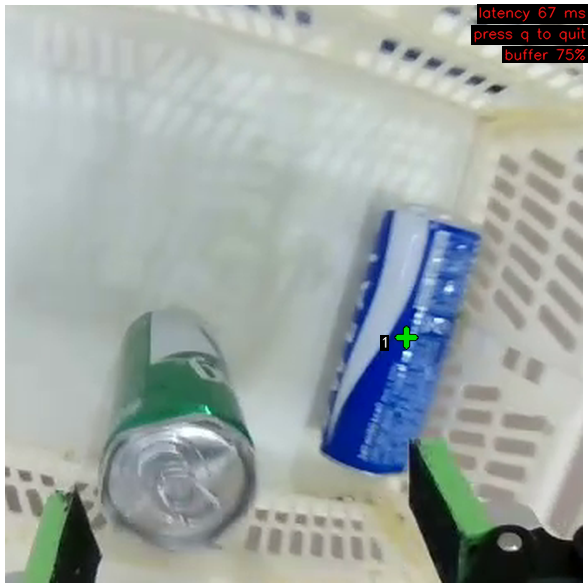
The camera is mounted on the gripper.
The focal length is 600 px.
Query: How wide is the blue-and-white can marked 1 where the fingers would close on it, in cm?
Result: Looks like 5.0 centimetres.
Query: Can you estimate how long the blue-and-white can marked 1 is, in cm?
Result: Somewhere around 13.0 centimetres.
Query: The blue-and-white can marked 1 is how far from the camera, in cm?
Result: 27.8 centimetres, roughly.
